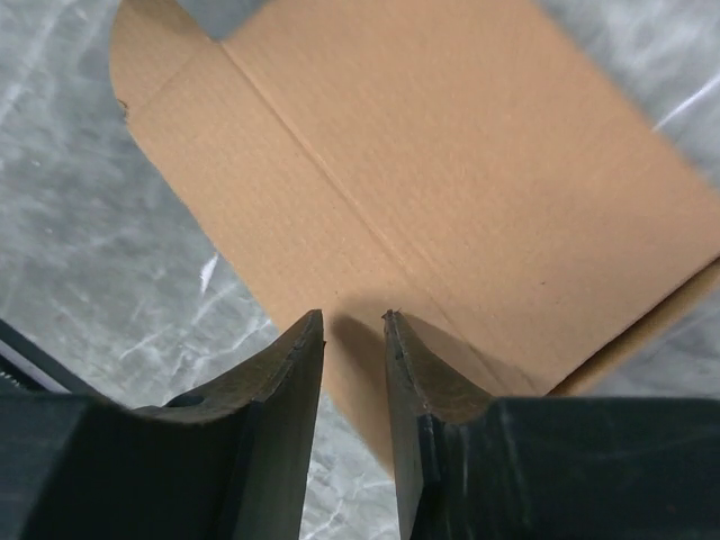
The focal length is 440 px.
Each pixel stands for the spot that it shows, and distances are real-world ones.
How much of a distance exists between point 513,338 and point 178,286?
20.1 centimetres

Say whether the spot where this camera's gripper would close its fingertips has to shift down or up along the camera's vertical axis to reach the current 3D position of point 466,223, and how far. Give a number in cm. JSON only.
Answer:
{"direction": "up", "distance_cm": 3.3}

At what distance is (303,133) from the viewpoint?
158 millimetres

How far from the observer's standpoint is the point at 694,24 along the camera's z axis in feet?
0.57

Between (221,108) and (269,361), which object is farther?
(221,108)

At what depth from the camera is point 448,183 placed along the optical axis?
5.85 inches

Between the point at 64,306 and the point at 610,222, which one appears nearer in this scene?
the point at 610,222

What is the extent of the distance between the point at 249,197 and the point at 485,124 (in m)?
0.09

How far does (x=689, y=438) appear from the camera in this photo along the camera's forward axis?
32 mm

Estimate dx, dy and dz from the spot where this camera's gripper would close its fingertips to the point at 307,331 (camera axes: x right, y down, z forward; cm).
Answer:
(-1.1, -0.1, -2.7)

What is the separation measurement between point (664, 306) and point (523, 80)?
0.09m

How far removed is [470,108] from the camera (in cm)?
15.0

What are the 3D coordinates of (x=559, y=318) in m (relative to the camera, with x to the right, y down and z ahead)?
(0.062, 0.017, 0.142)

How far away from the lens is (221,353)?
0.26m

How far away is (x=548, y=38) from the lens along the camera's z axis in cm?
15.2

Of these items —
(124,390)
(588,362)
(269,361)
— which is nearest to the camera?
(269,361)

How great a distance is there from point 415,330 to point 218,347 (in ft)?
0.51

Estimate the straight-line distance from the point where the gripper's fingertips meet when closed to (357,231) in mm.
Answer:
31

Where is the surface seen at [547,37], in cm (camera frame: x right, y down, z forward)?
(6.2, -8.0, 15.2)

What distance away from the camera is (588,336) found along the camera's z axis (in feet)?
0.47

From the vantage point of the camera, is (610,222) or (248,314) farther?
(248,314)

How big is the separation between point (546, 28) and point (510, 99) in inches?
1.21

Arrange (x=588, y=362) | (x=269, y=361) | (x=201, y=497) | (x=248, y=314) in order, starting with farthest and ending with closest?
(x=248, y=314) → (x=588, y=362) → (x=269, y=361) → (x=201, y=497)

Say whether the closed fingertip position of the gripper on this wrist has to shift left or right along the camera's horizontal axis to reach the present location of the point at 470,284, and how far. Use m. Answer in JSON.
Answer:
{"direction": "right", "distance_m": 0.039}

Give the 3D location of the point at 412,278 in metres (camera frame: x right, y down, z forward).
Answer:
(0.015, 0.004, 0.149)

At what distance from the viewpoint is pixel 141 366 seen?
27.8cm

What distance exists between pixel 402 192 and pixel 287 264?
48mm
